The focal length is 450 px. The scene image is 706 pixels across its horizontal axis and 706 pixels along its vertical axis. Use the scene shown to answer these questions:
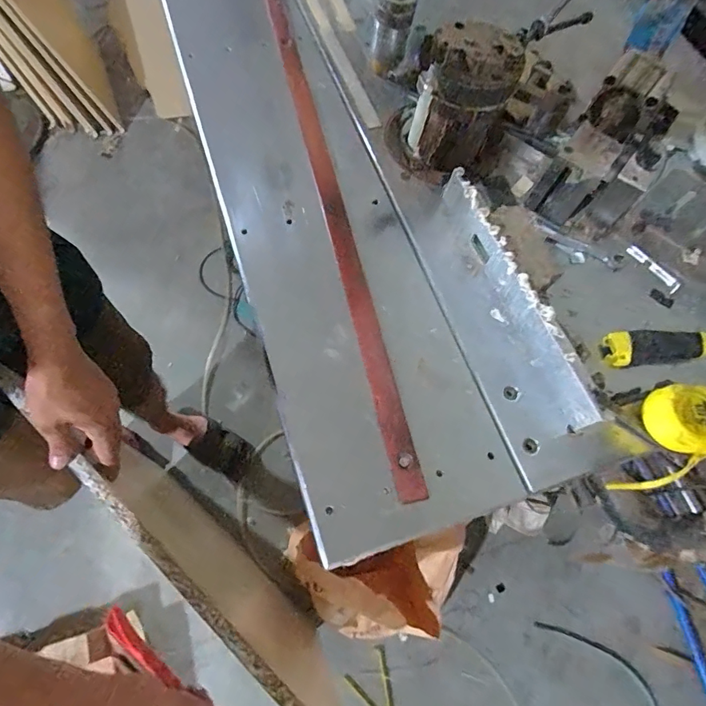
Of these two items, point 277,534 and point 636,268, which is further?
point 277,534

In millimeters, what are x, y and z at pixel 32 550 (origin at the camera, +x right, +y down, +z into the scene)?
(-809, 496, 1094)

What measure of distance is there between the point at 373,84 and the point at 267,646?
117.9 centimetres

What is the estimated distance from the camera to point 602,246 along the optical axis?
0.609m

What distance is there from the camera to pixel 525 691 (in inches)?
43.48

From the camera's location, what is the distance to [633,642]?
1179 mm

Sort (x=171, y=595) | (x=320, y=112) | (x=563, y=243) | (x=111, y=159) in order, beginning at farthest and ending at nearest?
(x=111, y=159) → (x=171, y=595) → (x=320, y=112) → (x=563, y=243)

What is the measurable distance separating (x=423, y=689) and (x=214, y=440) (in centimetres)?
77.0

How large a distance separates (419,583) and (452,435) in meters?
0.334

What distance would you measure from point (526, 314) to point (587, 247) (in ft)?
0.528

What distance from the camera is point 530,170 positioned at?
2.162 ft

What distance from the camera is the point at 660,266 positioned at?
0.600 metres

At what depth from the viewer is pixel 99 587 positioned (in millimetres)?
1084

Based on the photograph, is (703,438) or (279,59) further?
(279,59)

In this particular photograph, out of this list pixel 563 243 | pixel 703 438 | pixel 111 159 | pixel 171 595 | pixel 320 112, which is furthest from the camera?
pixel 111 159

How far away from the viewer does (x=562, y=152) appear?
53.6cm

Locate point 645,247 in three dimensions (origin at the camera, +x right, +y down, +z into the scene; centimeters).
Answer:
(38.1, -14.0, 61.7)

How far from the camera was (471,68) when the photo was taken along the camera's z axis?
50.2 centimetres

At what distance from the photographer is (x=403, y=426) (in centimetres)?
49.1

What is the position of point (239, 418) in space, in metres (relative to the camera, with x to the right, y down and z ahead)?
(-0.322, 0.183, 1.253)

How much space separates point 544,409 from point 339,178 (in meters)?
0.396

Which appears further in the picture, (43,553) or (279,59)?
(43,553)

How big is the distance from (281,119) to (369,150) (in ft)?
0.478
